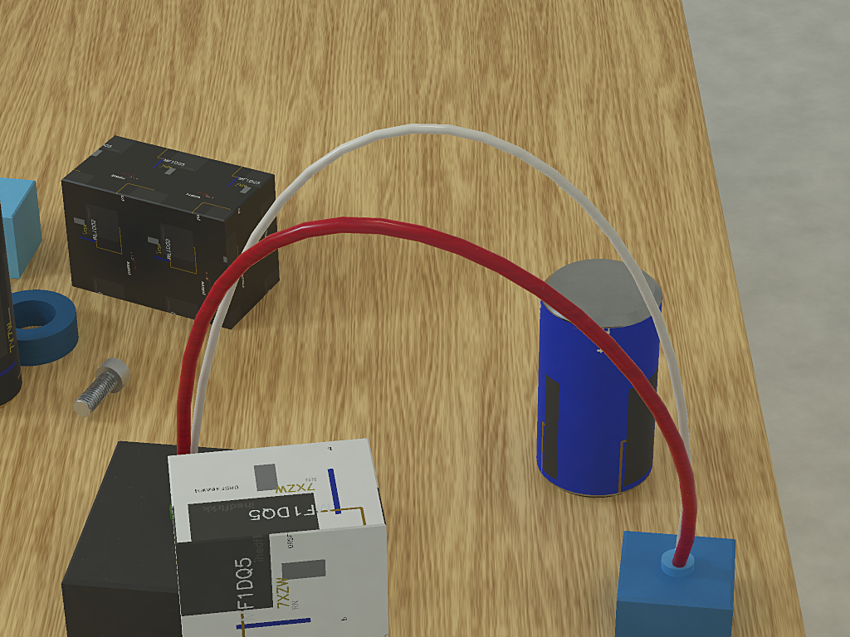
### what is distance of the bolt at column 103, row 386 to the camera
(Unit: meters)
The range from the camera to the bolt at column 103, row 386 is 1.42 m.

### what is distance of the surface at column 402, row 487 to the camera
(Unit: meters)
The range from the camera to the surface at column 402, row 487 is 1.36 m.

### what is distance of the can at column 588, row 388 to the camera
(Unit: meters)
The range from the camera to the can at column 588, row 388 is 1.30 m.

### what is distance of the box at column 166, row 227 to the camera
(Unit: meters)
The range from the camera to the box at column 166, row 227 is 1.47 m.

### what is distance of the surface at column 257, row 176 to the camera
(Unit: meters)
The range from the camera to the surface at column 257, row 176 is 1.49 m.

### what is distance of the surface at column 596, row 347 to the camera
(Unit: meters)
The range from the camera to the surface at column 596, row 347 is 1.29 m.

